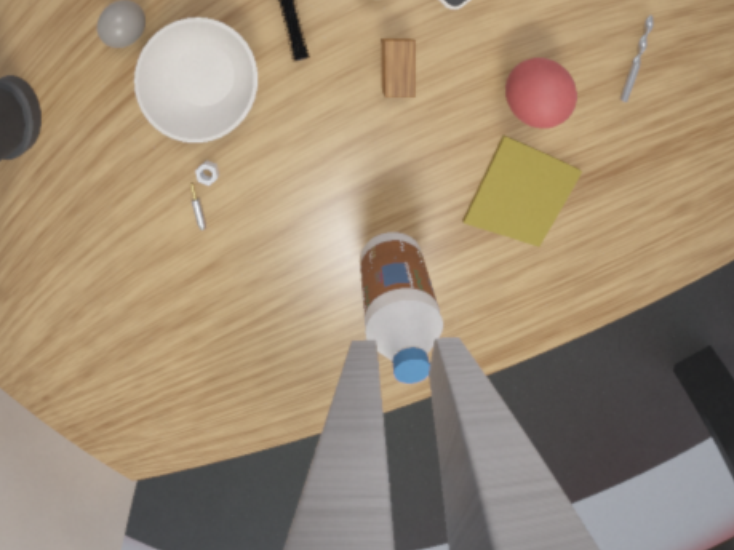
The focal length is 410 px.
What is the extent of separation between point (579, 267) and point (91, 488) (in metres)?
0.975

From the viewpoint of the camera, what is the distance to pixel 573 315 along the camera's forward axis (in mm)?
519

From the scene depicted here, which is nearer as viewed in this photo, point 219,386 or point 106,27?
point 106,27

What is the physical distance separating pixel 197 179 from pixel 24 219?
242mm

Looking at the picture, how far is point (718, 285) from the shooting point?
173.2 cm

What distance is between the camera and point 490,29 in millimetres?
306

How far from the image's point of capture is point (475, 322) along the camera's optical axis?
0.511 m

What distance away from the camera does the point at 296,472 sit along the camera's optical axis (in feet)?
8.114

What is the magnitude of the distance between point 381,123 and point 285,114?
0.283 ft

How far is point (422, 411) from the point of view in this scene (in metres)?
2.120

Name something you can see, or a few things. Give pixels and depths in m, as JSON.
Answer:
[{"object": "bottle", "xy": [400, 304], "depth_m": 0.337}, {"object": "bowl", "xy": [195, 80], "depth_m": 0.313}, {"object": "bolt", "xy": [290, 8], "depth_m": 0.274}, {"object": "nut", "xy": [205, 178], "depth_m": 0.368}, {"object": "ball", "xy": [541, 93], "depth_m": 0.285}, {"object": "block", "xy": [398, 67], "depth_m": 0.300}]

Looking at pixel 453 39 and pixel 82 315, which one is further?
pixel 82 315

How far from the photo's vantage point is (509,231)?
1.394ft

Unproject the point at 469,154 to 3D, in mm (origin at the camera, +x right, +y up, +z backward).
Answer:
(98, 117, -378)

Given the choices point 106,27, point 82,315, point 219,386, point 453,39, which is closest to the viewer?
point 106,27

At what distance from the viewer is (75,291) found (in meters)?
0.438

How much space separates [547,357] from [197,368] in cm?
183.9

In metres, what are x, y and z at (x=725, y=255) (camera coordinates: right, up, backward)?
(0.556, 0.041, -0.471)
